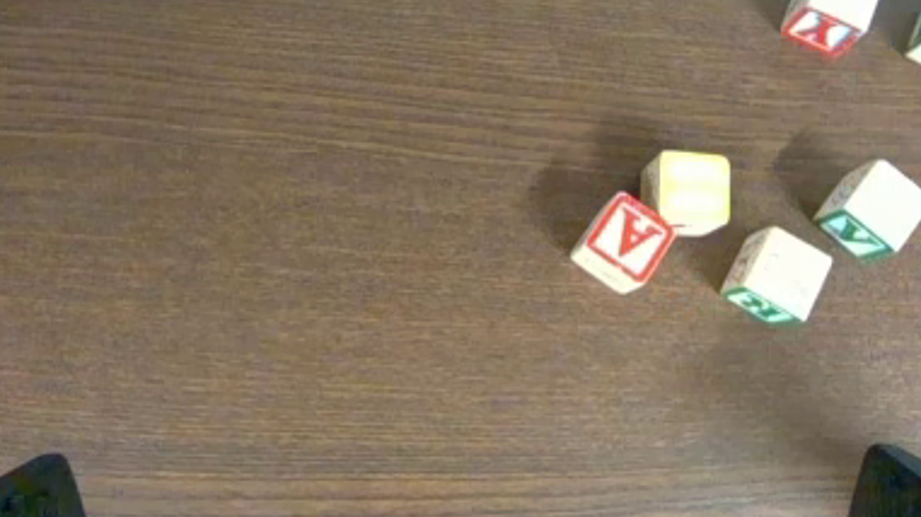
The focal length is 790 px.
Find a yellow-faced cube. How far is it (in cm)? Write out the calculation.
Position in the image: (682, 177)
Edge pixels: (641, 193), (728, 193)
Apparent size = 728 - 641 = 87 px
Physical size ≈ 3.7 cm
Distance from the camera = focal length × physical size / apparent size = 790 × 3.7 / 87 = 33.6 cm
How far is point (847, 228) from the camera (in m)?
0.349
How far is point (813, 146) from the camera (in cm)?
37.8
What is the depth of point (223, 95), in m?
0.361
